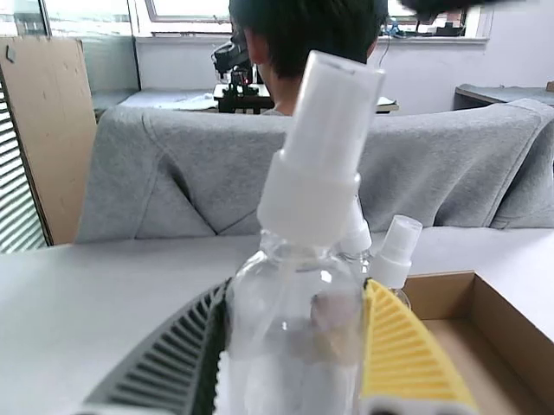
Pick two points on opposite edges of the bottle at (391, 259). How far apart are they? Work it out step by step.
Actual size ≈ 2.2 cm
Edge pixels: (374, 257), (410, 262)
Size in pixels = √((410 − 374)² + (262 − 257)²) = 36 px
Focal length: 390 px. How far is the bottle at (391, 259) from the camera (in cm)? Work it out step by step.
Distance from the camera = focal length × actual size ÷ size in pixels = 390 × 2.2 ÷ 36 = 23.8 cm
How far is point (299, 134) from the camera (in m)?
0.10
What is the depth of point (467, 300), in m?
0.36
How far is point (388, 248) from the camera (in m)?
0.24
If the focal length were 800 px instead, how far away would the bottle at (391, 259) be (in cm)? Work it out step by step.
Distance from the camera = focal length × actual size ÷ size in pixels = 800 × 2.2 ÷ 36 = 48.9 cm
